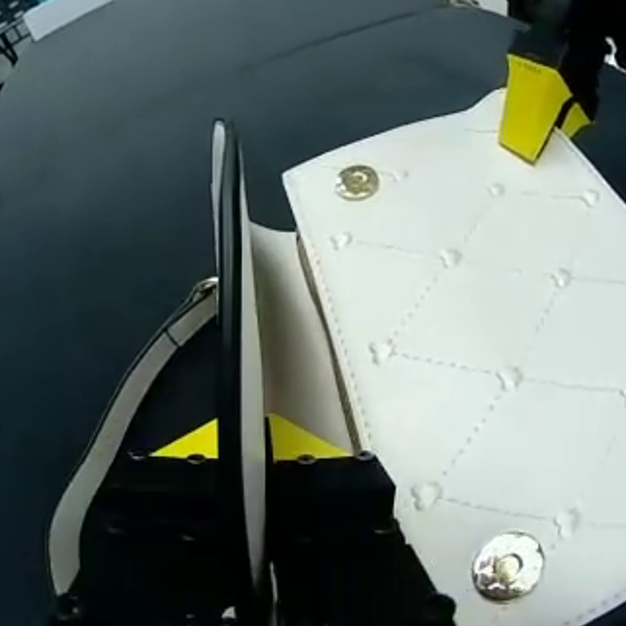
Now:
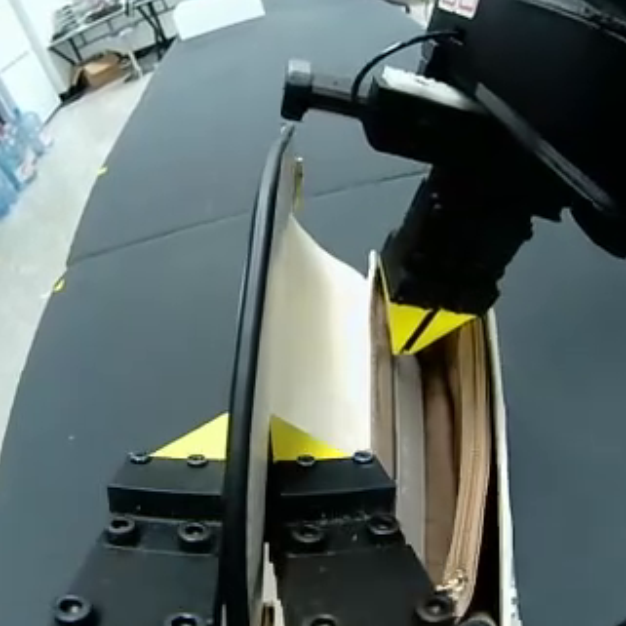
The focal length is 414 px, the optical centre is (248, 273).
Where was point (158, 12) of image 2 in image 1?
[13, 43]
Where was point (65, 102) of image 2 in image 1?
out of view
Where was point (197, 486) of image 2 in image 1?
on the gripper
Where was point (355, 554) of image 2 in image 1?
on the gripper
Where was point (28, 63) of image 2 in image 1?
out of view
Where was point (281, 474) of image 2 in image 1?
on the gripper
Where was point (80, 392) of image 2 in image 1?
out of view
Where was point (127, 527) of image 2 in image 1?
on the gripper
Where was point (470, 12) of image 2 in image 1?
moved
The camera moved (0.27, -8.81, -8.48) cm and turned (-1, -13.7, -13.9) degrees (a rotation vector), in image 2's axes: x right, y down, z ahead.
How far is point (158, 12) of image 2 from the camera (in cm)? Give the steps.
Match in image 1: (13, 43)
Lens distortion: too large to triangulate
Estimated depth ~ 422.4 cm
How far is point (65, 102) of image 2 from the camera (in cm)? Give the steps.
Match in image 1: out of view, so can't triangulate
Estimated depth ~ 444.1 cm
